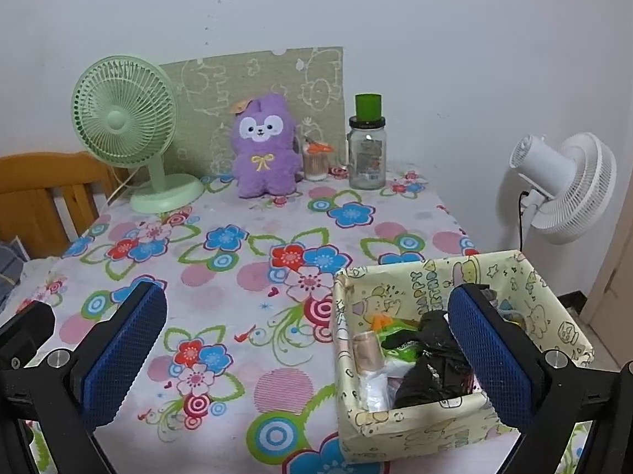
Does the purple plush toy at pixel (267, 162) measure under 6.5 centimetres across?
Nope.
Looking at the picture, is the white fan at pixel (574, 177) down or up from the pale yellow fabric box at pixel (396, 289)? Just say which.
Up.
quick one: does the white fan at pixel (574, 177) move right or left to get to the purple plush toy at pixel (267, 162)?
Left.
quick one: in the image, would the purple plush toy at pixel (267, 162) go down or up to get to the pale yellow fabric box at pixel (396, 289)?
Down.
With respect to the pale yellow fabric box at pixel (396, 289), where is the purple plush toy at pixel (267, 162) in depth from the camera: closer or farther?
Farther.
